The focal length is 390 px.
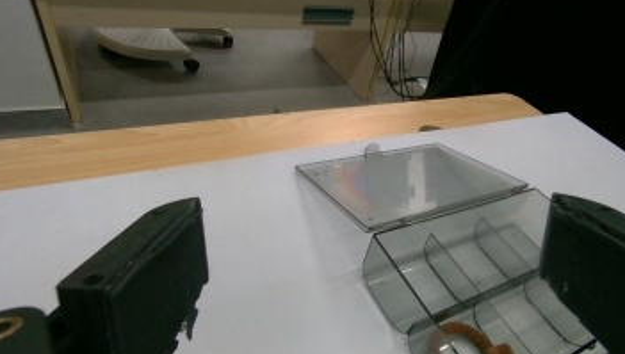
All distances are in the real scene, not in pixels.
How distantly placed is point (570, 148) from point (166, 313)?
0.57 m

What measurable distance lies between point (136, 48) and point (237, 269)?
1667mm

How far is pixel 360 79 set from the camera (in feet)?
6.18

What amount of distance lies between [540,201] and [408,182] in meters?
0.12

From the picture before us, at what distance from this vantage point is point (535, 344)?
0.26 m

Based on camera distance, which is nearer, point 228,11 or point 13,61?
point 13,61

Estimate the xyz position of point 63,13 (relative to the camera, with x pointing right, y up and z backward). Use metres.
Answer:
(-0.725, 0.476, -1.175)

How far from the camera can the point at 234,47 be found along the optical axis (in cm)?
208.0

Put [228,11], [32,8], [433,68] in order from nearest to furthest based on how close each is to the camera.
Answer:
[32,8]
[228,11]
[433,68]

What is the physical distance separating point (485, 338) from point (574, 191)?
27.0 centimetres

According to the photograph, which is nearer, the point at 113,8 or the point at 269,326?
the point at 269,326

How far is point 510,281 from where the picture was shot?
27.5 centimetres

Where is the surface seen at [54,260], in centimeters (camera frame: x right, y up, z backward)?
(-17.0, -5.5, -26.1)

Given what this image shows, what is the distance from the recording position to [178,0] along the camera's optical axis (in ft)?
4.20

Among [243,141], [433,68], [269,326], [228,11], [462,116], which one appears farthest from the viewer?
[433,68]

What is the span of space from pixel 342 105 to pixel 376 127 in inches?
52.15

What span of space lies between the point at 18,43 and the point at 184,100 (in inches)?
21.82

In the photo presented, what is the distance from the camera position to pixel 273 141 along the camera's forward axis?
43.8cm

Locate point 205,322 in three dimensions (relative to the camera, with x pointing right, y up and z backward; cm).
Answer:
(-6.7, -9.2, -24.3)

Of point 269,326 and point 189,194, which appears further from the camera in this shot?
point 189,194

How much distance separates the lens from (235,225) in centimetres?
30.8

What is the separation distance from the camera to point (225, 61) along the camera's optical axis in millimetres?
1930

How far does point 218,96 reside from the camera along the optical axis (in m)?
1.67
